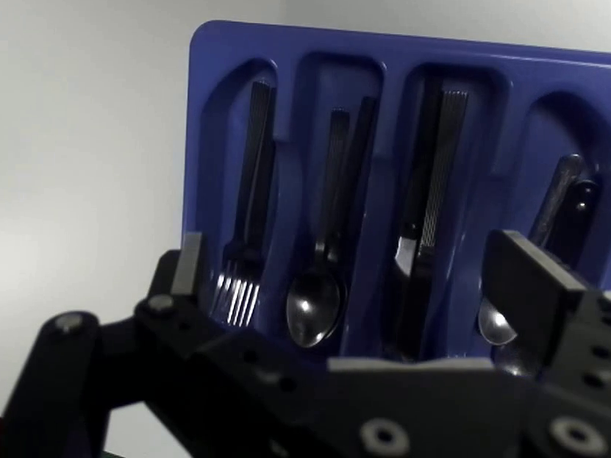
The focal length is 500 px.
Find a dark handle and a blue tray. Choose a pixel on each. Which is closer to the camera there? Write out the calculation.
Dark handle: at (338, 117), depth ≈ 36.6 cm
Blue tray: at (560, 102), depth ≈ 28.8 cm
Compare the depths: 28.8 < 36.6
Answer: blue tray
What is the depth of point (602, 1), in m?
0.290
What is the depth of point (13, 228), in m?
0.532
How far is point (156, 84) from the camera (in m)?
0.419
